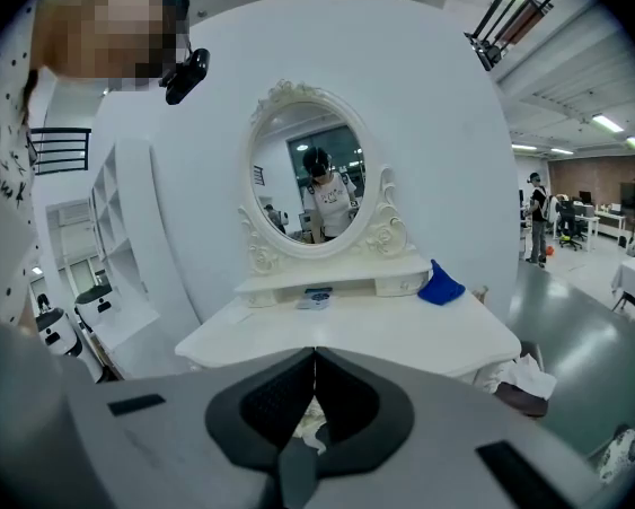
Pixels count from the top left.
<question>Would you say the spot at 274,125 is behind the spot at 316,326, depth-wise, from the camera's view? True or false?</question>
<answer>true</answer>
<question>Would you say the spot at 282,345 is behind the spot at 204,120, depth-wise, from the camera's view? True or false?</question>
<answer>false</answer>
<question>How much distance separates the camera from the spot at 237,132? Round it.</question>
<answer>about 63 centimetres</answer>
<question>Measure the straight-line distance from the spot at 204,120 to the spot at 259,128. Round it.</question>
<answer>about 39 centimetres</answer>
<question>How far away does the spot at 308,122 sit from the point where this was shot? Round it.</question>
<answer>about 57 centimetres</answer>
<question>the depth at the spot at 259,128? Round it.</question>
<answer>about 59 centimetres</answer>
